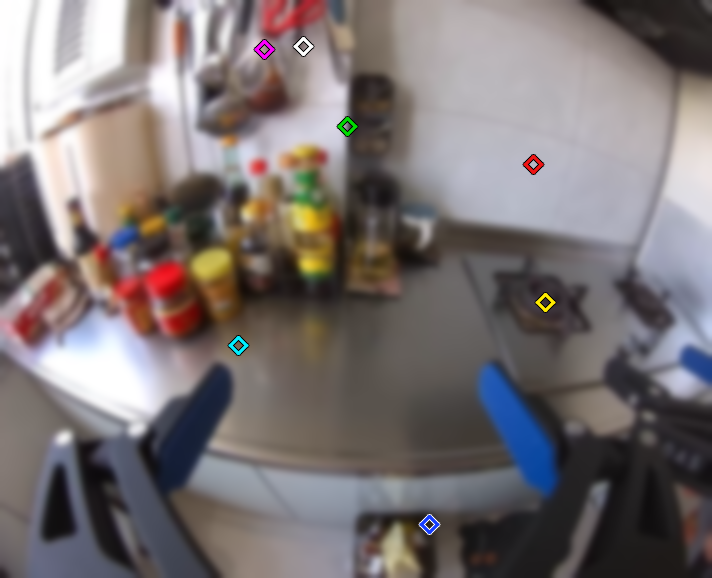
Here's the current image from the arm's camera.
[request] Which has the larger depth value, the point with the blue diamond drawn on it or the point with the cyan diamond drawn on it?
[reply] The farther one is the point with the blue diamond drawn on it.
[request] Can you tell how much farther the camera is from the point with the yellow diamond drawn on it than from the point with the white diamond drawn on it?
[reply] About 124 mm further away.
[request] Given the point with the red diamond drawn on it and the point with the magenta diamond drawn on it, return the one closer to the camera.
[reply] The point with the magenta diamond drawn on it is the nearer one.
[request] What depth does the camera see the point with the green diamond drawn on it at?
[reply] Roughly 511 mm.
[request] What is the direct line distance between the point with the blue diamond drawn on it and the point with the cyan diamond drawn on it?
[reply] I get 647 mm.
